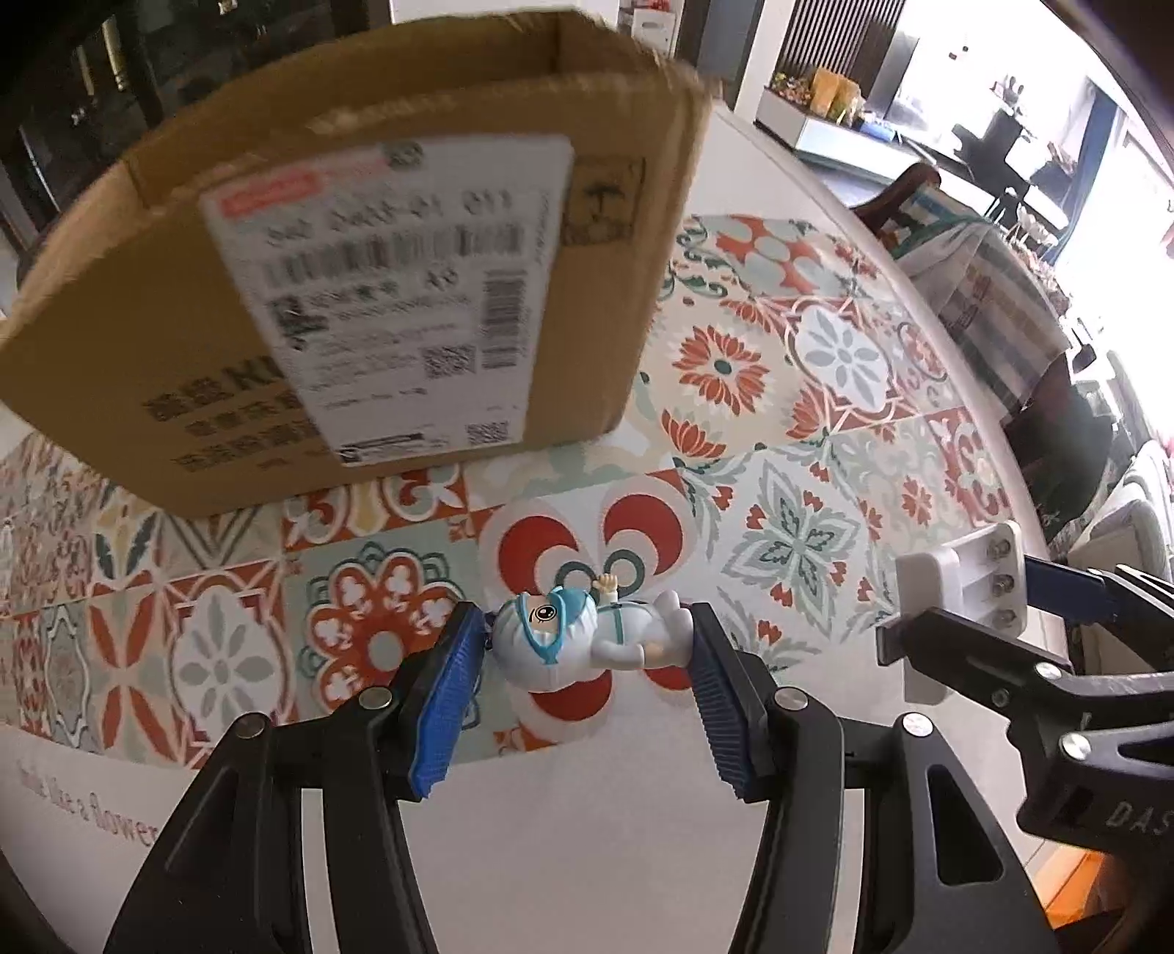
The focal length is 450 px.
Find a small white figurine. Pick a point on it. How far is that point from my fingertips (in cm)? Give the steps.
Where the fingertips would meet: pixel (581, 616), depth ≈ 13.1 cm
Small white figurine: pixel (552, 641), depth ≈ 10.1 cm
Ahead = object depth − fingertip depth = 10.1 − 13.1 = -3.0 cm
Right of the fingertips ≈ -0.7 cm
Down from the fingertips ≈ -0.2 cm
Total distance = √(ahead² + right² + down²) = √((-3.0)² + (-0.7)² + (-0.2)²) = 3.1 cm
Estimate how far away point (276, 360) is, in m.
0.10
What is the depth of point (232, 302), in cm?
7.3
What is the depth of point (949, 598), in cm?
9.3
